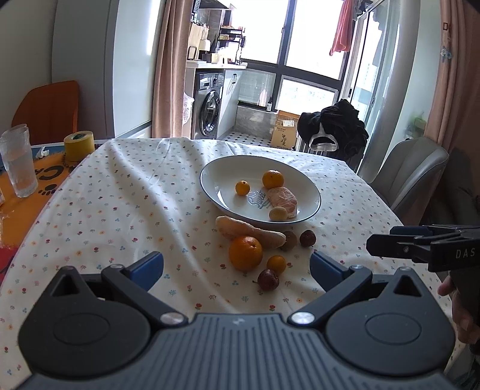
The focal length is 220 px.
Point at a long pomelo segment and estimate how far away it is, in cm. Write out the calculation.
Pixel: (250, 231)
Edges: (215, 223), (283, 244)
Span in the image = sqrt((283 - 215)**2 + (244 - 223)**2) = 71 px
Actual span ~ 9.0 cm
Depth = focal length * actual span / span in the image = 220 * 9.0 / 71 = 27.9 cm
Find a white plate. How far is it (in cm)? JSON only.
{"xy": [222, 171], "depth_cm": 41.3}
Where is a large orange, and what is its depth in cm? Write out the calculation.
Pixel: (245, 253)
Edges: (241, 271), (249, 236)
Span in the image = sqrt((249 - 241)**2 + (271 - 236)**2) = 36 px
Actual span ~ 4.3 cm
Depth = focal length * actual span / span in the image = 220 * 4.3 / 36 = 26.3 cm
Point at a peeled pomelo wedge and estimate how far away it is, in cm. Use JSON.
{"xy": [283, 198], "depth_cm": 37.0}
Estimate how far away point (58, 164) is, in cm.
40.6
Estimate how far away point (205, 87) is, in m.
1.662
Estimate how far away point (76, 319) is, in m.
0.048
